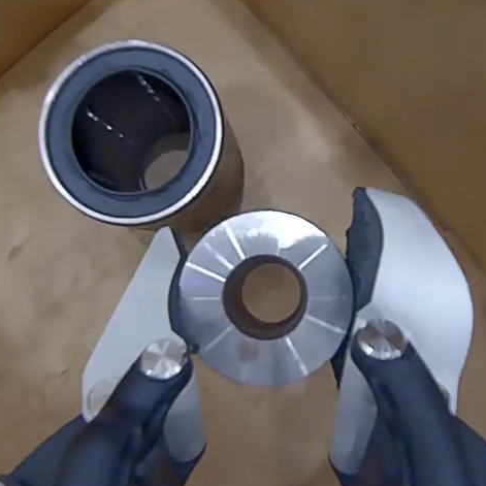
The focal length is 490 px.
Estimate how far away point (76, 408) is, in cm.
19.9
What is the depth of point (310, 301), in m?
0.10
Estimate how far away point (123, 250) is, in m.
0.20
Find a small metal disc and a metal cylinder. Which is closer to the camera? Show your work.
Small metal disc: pixel (248, 349), depth ≈ 10.4 cm
Metal cylinder: pixel (138, 144), depth ≈ 17.3 cm
Depths: 10.4 < 17.3
Answer: small metal disc
